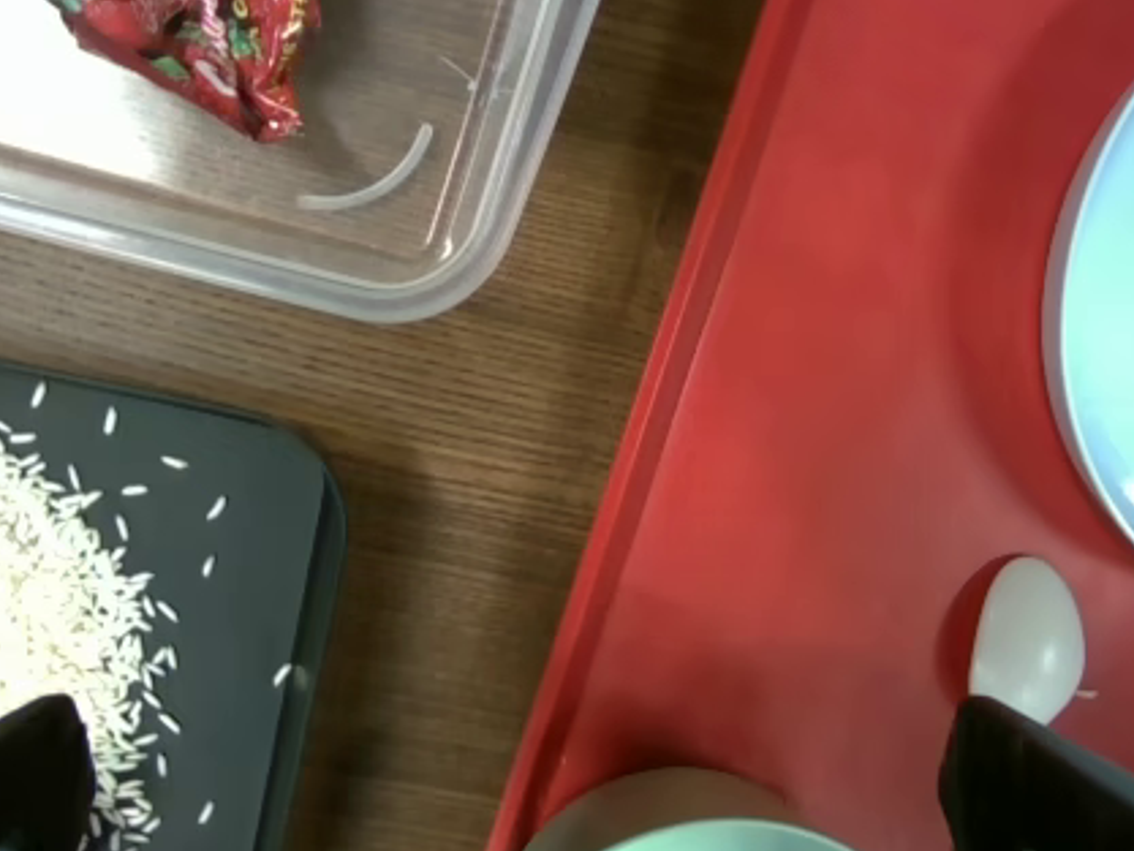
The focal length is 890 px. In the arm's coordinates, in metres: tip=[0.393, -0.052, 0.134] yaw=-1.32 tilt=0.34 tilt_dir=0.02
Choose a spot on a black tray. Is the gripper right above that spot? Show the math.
Black tray: pixel (254, 610)
Going straight down, the gripper lands at: (476, 489)
Offset right in the picture: about -0.060 m
Offset up in the picture: about -0.031 m
Picture right, in the arm's axes = (cos(yaw), sin(yaw)) = (cos(-1.32), sin(-1.32)) = (0.248, -0.969)
Picture up, in the arm's axes = (-sin(yaw), cos(yaw)) = (0.969, 0.248)
Move = offset right * picture right + offset up * picture up = -0.060 * (0.248, -0.969) + (-0.031) * (0.969, 0.248) = (-0.045, 0.050) m
Target = tip + move = (0.393, -0.052) + (-0.045, 0.050) = (0.348, -0.002) m
Distance to move = sqrt((-0.045)^2 + 0.050^2) = 0.067 m
Lined up (within 0.02 m)? 0.067 >= 0.02, so no
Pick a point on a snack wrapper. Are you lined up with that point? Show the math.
Snack wrapper: pixel (156, 17)
Going straight down, the gripper lands at: (476, 489)
Offset right in the picture: about -0.067 m
Offset up in the picture: about 0.108 m
Picture right, in the arm's axes = (cos(yaw), sin(yaw)) = (cos(-1.32), sin(-1.32)) = (0.248, -0.969)
Picture up, in the arm's axes = (-sin(yaw), cos(yaw)) = (0.969, 0.248)
Move = offset right * picture right + offset up * picture up = -0.067 * (0.248, -0.969) + 0.108 * (0.969, 0.248) = (0.088, 0.092) m
Target = tip + move = (0.393, -0.052) + (0.088, 0.092) = (0.481, 0.040) m
Distance to move = sqrt(0.088^2 + 0.092^2) = 0.127 m
Lined up (within 0.02 m)? 0.127 >= 0.02, so no
